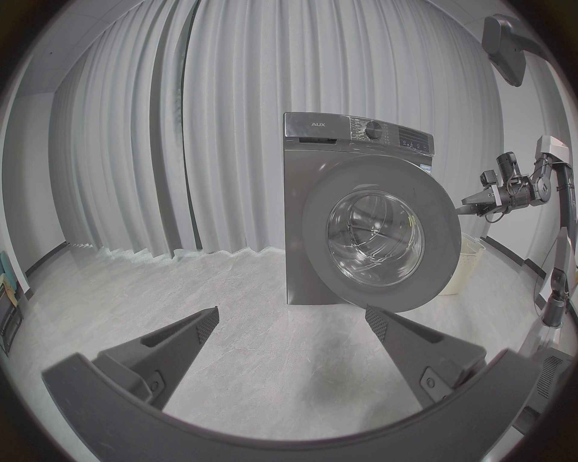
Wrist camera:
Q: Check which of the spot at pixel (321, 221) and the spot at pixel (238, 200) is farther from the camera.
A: spot at pixel (238, 200)
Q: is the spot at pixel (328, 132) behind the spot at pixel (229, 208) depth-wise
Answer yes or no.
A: no
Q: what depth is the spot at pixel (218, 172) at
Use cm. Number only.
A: 99.3
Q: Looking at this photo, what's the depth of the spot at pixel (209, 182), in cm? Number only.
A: 105.5
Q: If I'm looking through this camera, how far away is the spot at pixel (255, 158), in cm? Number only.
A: 100.8
